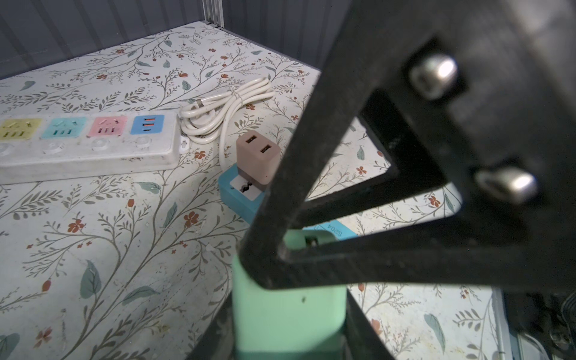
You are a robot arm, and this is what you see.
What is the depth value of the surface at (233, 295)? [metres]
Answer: 0.075 m
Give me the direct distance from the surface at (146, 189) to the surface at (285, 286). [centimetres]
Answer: 23.6 cm
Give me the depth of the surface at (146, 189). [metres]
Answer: 0.233 m
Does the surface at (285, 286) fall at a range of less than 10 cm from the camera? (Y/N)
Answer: Y
